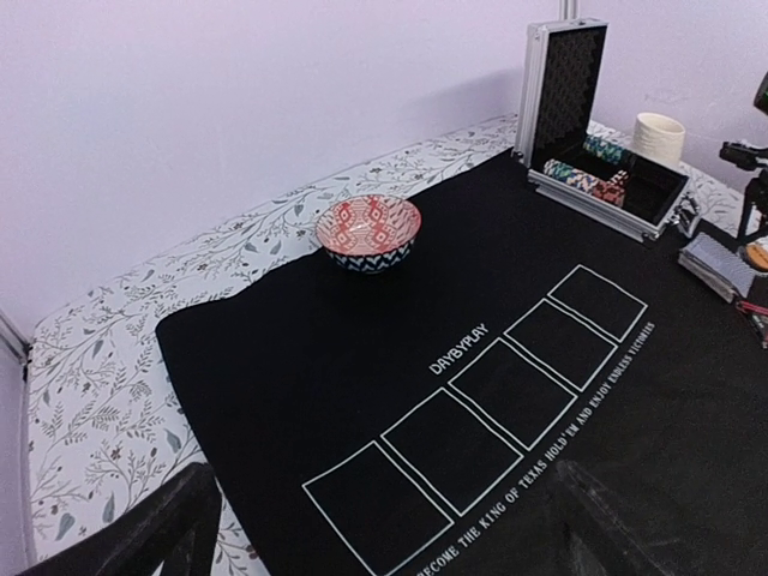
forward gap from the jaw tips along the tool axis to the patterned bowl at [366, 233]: 414 mm
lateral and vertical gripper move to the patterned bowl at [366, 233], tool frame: left by 19 mm / down by 73 mm
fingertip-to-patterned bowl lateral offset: left by 19 mm
